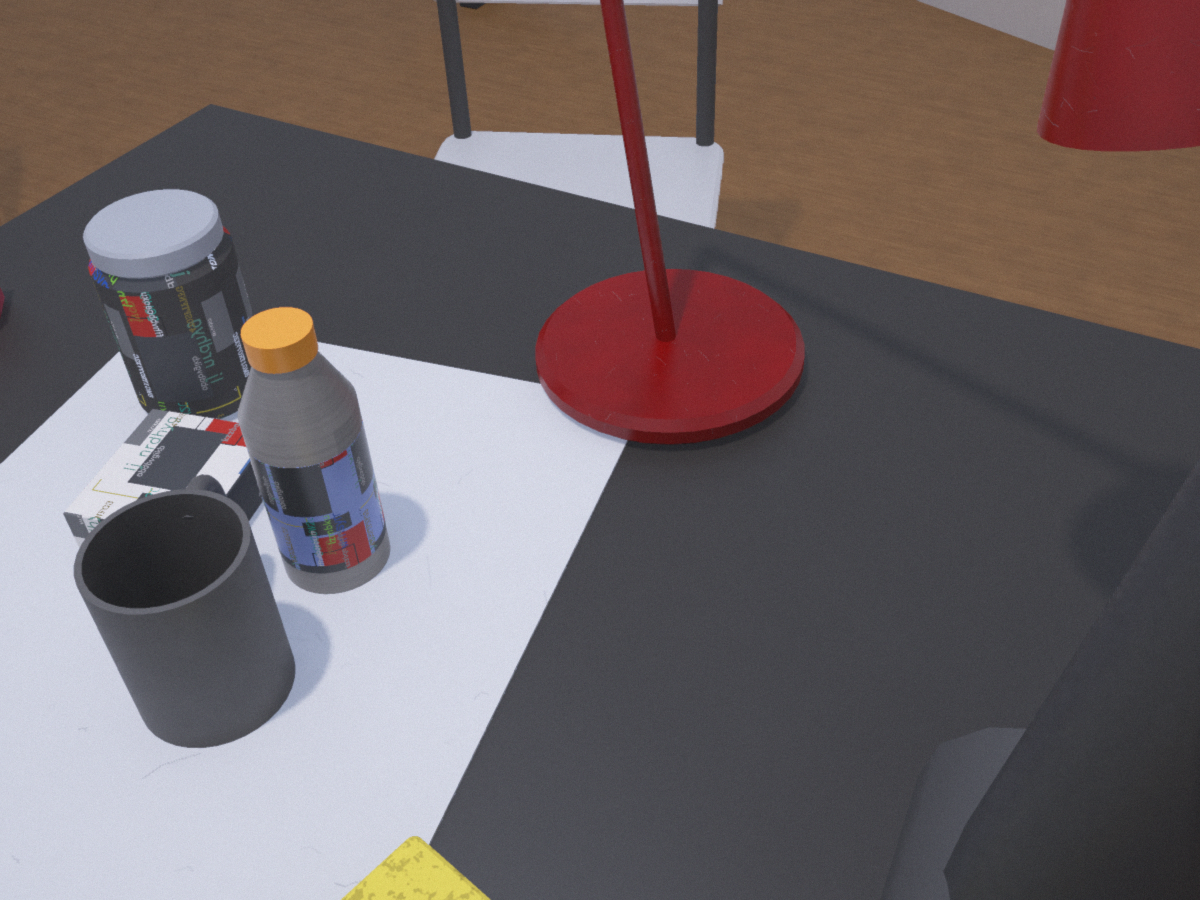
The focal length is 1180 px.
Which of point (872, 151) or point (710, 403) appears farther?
point (872, 151)

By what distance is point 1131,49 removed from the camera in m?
0.345

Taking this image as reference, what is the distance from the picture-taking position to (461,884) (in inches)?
16.58

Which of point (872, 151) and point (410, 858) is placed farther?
point (872, 151)

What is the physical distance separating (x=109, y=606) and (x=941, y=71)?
2.962 metres

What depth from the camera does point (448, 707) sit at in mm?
520

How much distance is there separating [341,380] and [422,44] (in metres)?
2.985

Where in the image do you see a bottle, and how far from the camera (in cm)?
[310, 457], 51.6 cm

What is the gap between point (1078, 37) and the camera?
0.361m

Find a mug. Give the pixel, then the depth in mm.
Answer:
(201, 640), 469 mm

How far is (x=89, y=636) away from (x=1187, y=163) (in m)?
2.679

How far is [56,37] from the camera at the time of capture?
3.413 m

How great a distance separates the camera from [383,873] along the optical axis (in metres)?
0.426

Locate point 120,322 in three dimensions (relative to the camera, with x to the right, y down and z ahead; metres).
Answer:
(-0.254, -0.067, 0.626)

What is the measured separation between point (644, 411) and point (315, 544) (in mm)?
191

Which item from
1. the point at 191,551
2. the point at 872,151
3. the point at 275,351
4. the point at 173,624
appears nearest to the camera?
the point at 173,624

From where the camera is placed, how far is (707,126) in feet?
5.834

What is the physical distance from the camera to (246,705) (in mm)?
504

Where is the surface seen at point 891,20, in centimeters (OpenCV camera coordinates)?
(80.8, -119.0, 327.7)
